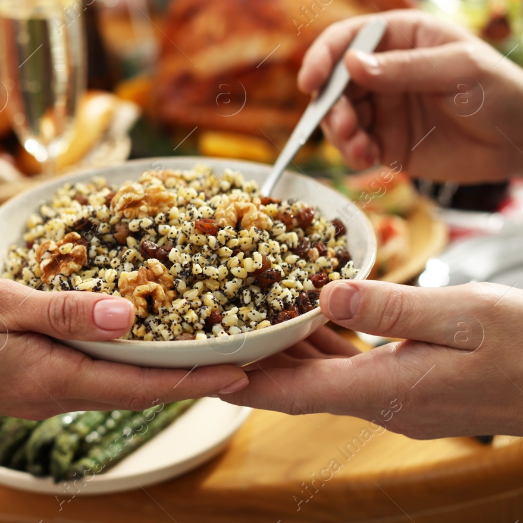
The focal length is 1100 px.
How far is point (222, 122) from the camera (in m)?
0.840
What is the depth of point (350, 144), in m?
0.675
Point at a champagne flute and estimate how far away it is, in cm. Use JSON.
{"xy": [40, 39], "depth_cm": 69.9}
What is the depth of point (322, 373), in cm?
49.9
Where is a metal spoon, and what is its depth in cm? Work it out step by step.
Pixel: (322, 101)
Opposite edges: (262, 194), (379, 17)
Apparent size = sqrt((379 - 262)^2 + (194 - 17)^2) = 212 px
Actual size: about 12.2 cm
Distance from the camera = focal length * actual size / apparent size = 1100 * 12.2 / 212 = 63.3 cm
